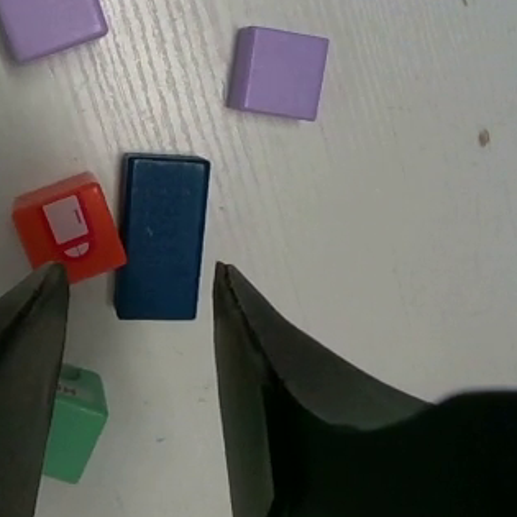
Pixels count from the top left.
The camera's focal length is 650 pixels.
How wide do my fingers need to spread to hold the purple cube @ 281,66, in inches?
1.3 inches
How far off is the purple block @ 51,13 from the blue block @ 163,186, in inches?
2.7 inches
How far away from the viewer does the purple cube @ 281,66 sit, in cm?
22.7 centimeters
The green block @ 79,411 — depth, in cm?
22.0 centimeters
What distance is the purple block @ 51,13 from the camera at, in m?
0.193 meters
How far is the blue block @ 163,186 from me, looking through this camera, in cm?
22.6 centimeters
